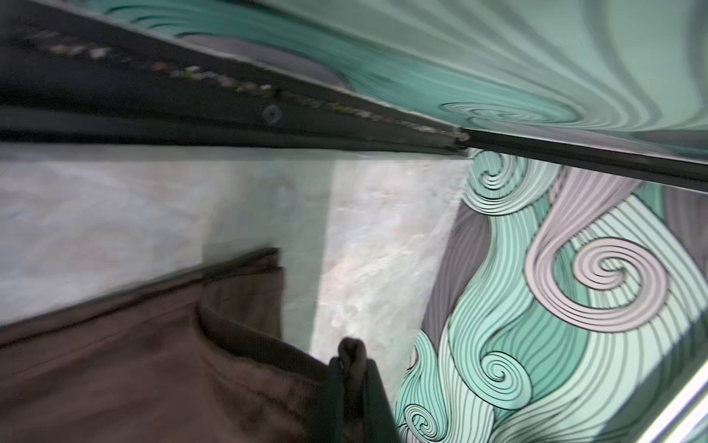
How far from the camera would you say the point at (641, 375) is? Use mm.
399 millimeters.
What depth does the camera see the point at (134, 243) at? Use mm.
The depth is 130 millimeters.
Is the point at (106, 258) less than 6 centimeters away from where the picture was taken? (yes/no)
no
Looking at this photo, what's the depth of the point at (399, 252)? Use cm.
Somewhere near 38.1 centimeters.
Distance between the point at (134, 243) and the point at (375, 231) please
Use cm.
About 22.9 centimeters, straight-line.
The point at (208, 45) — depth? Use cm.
I'd say 15.6 centimeters.
